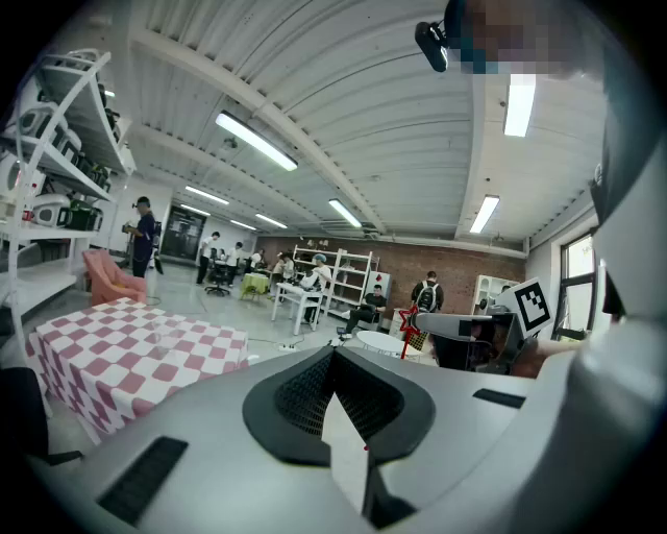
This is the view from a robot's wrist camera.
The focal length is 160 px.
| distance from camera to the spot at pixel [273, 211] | 4.73 m |
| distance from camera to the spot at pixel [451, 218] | 2.69 m |
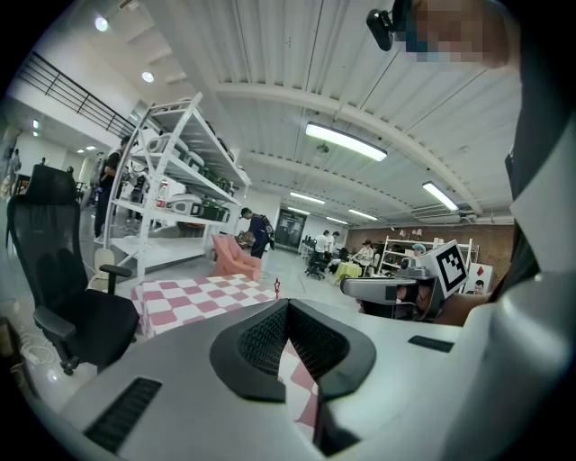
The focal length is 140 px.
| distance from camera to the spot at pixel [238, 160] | 2.69 m |
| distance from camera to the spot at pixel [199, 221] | 1.34 m |
